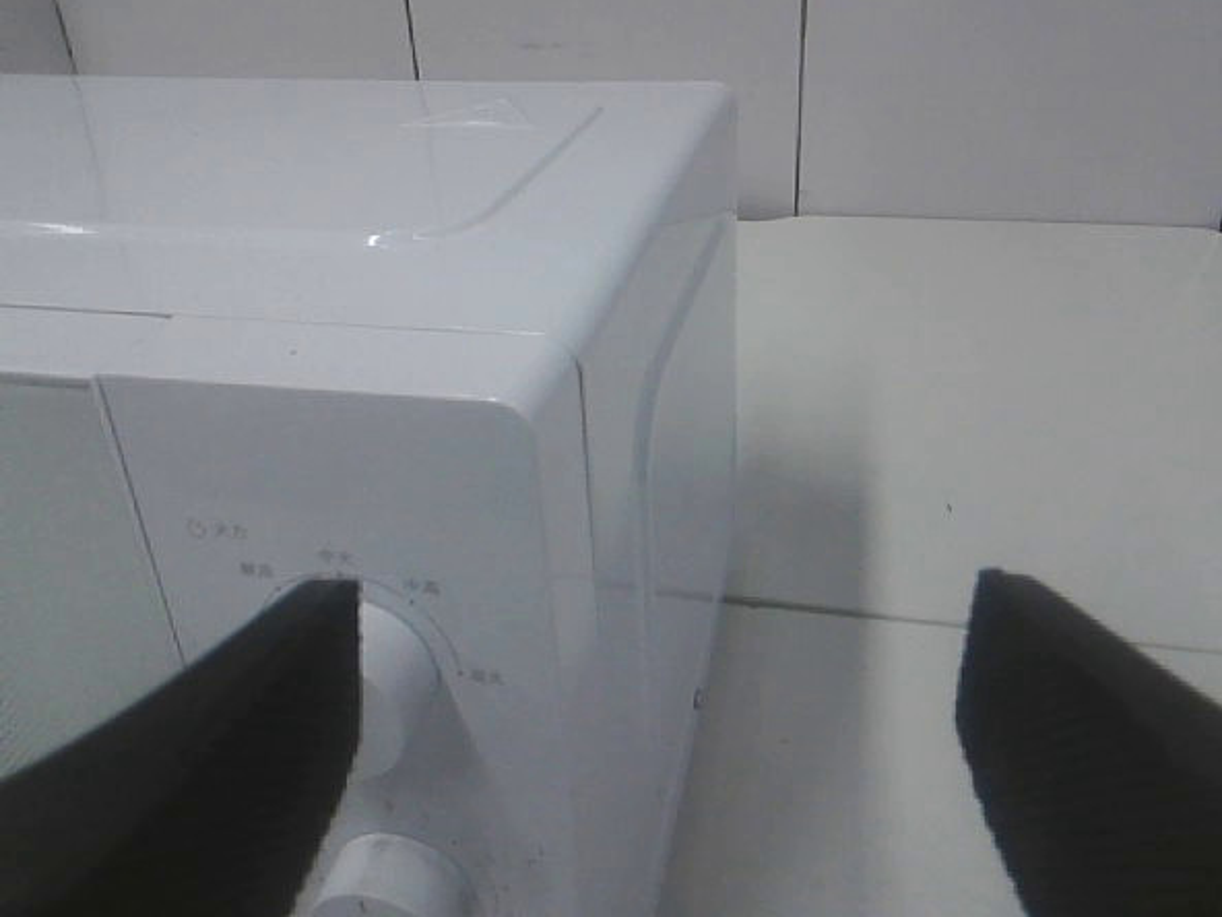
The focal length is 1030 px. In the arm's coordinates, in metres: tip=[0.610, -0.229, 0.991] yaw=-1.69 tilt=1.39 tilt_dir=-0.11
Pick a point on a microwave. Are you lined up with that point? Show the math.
Microwave: pixel (387, 337)
Where the gripper would land if lowered straight down: below the image
Gap right in the image ≈ -0.058 m
Gap up in the image ≈ 0.111 m
Image right, in the arm's axes = (cos(yaw), sin(yaw)) = (cos(-1.69), sin(-1.69)) = (-0.119, -0.993)
Image up, in the arm's axes = (-sin(yaw), cos(yaw)) = (0.993, -0.119)
Move = gap right * image right + gap up * image up = -0.058 * (-0.119, -0.993) + 0.111 * (0.993, -0.119) = (0.117, 0.044) m
Goal = tip + move = (0.610, -0.229) + (0.117, 0.044) = (0.727, -0.185) m
Distance to move = sqrt(0.117^2 + 0.044^2) = 0.125 m
Lined up (within 0.02 m)? 0.125 >= 0.02, so no
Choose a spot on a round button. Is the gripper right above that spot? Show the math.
Round button: pixel (382, 874)
Where the gripper would land if lowered straight down: below the image
Gap right in the image ≈ -0.065 m
Gap up in the image ≈ 0.067 m
Image right, in the arm's axes = (cos(yaw), sin(yaw)) = (cos(-1.69), sin(-1.69)) = (-0.119, -0.993)
Image up, in the arm's axes = (-sin(yaw), cos(yaw)) = (0.993, -0.119)
Move = gap right * image right + gap up * image up = -0.065 * (-0.119, -0.993) + 0.067 * (0.993, -0.119) = (0.074, 0.057) m
Goal = tip + move = (0.610, -0.229) + (0.074, 0.057) = (0.684, -0.172) m
Distance to move = sqrt(0.074^2 + 0.057^2) = 0.093 m
Lined up (within 0.02 m)? 0.093 >= 0.02, so no
